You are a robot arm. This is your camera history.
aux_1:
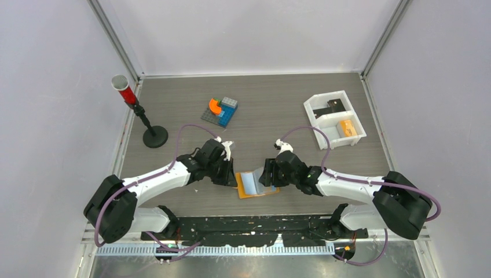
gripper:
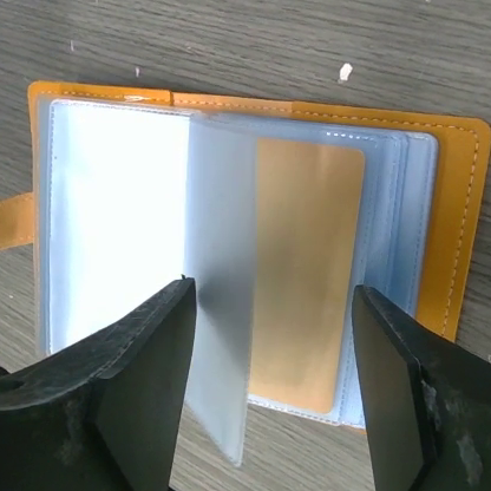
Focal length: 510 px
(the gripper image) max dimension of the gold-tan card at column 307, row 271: 3.3 in
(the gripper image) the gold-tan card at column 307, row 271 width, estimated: 1.1 in
